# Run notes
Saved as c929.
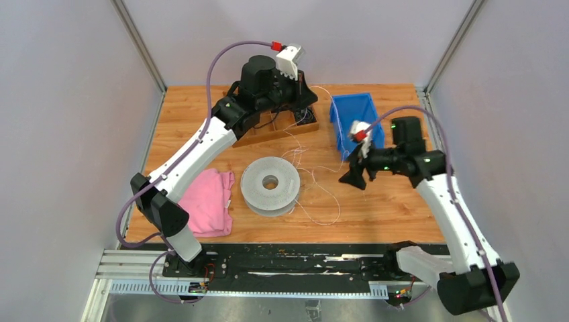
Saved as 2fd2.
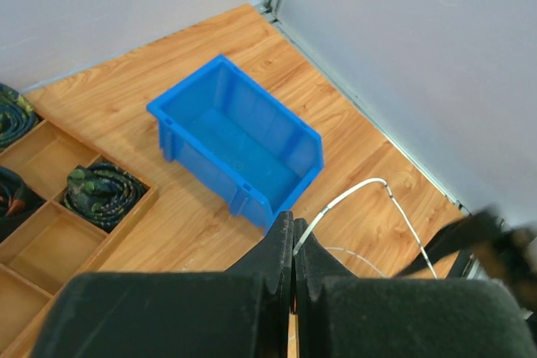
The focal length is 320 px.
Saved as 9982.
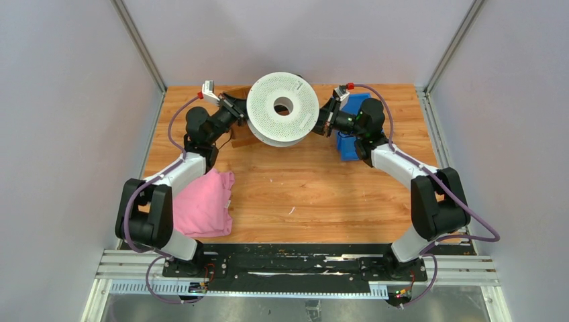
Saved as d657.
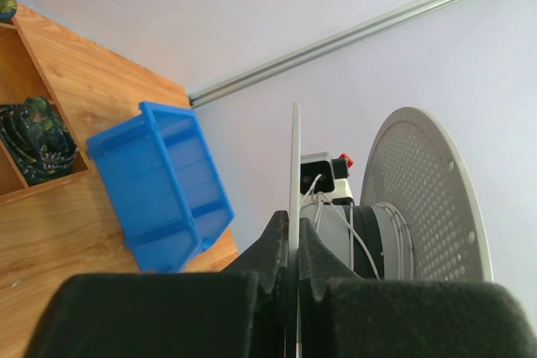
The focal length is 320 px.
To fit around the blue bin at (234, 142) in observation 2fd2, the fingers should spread 171 mm.
